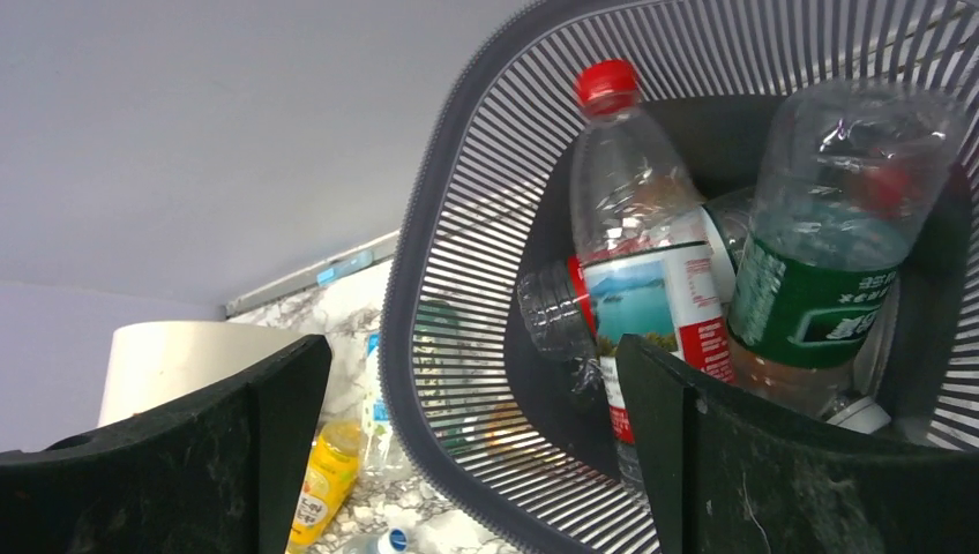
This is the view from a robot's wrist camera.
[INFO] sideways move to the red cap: right 0.07 m
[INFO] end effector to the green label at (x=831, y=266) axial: 0.06 m
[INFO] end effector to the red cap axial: 0.16 m
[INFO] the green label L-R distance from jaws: right 0.16 m
